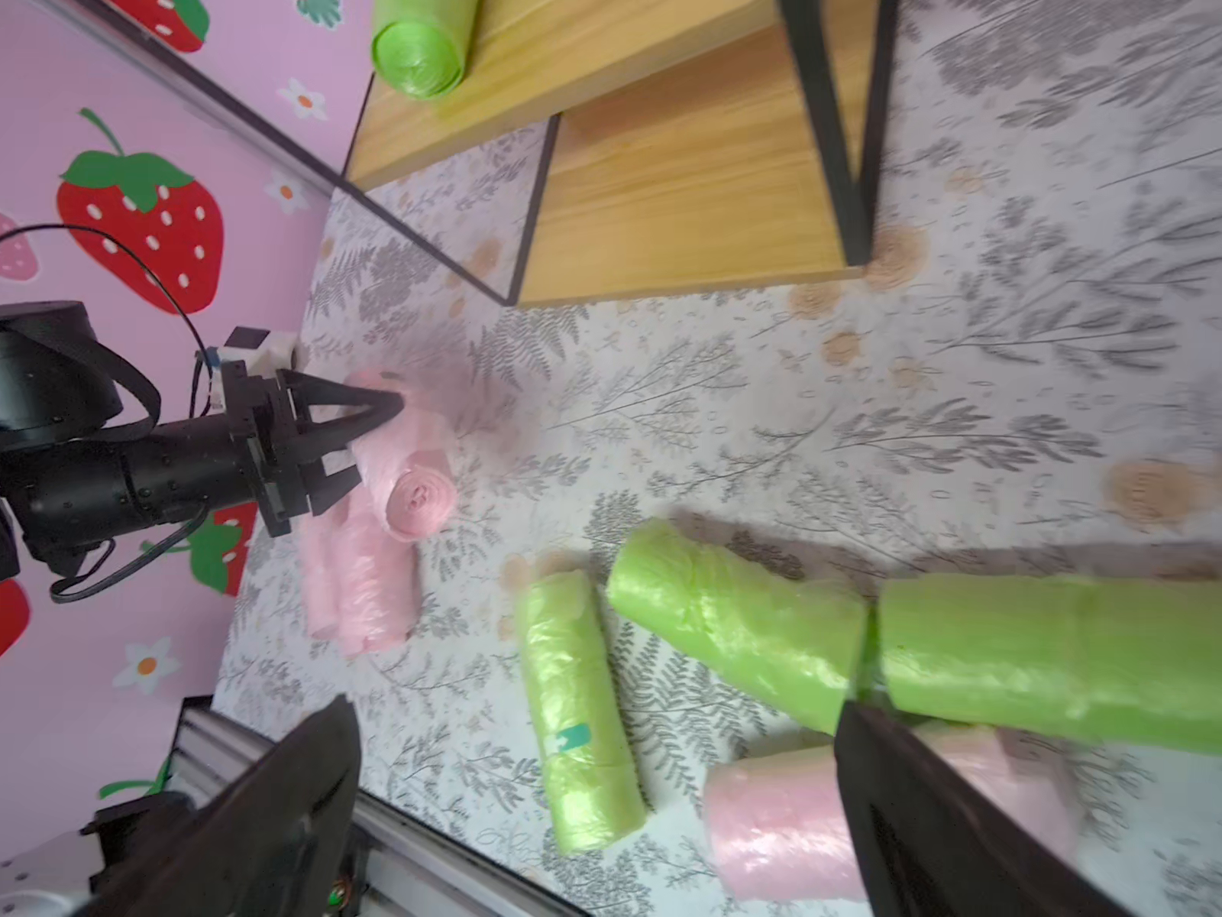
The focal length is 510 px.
Q: To help someone find the green roll at (x=777, y=632), should I tell them to look left of the pink roll at (x=399, y=453) in the image?
A: no
Q: Moving the center of a region of interest from the pink roll at (x=399, y=453) over to the green roll at (x=777, y=632), is the horizontal move to the right or left?
A: right
